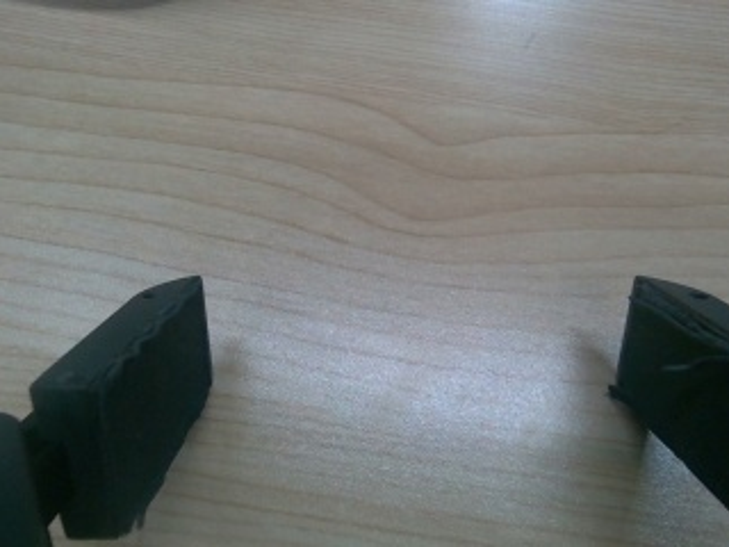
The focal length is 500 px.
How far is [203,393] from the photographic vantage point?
0.096 m

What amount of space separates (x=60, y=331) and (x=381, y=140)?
3.47 inches

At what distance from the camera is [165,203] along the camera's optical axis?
4.81 inches

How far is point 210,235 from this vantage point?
118 millimetres

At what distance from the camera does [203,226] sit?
11.9 centimetres

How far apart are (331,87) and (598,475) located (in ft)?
0.380

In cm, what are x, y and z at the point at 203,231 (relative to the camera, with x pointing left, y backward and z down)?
(3.8, -11.8, -1.0)

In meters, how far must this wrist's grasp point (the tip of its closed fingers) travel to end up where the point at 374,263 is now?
0.012

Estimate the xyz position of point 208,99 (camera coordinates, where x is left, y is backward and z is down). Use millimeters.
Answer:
(44, -139, -49)

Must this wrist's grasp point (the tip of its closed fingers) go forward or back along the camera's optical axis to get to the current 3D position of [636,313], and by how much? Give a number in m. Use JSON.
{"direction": "back", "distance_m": 0.032}

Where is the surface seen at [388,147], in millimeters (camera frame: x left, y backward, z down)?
(-6, -130, -33)

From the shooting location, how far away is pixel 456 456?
0.094m

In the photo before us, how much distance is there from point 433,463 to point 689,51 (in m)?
0.143

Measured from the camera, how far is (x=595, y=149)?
0.128 meters

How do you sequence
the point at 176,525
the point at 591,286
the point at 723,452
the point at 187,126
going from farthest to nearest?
the point at 187,126 > the point at 591,286 > the point at 176,525 > the point at 723,452

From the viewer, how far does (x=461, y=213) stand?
120 millimetres

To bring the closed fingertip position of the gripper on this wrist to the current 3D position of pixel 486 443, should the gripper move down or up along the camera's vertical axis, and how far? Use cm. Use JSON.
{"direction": "down", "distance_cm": 2.6}

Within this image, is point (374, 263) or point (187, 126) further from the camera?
point (187, 126)

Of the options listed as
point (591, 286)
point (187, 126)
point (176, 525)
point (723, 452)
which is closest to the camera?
point (723, 452)

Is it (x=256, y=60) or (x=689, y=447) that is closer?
(x=689, y=447)

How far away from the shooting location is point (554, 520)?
8.8 cm

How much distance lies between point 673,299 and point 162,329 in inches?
3.05

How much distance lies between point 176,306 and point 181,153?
67 mm

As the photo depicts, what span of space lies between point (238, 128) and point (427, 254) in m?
0.063

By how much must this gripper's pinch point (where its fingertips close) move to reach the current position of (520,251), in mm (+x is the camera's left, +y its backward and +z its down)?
(-26, -2, -11)

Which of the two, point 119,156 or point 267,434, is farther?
point 119,156

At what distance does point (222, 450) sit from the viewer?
0.095 meters
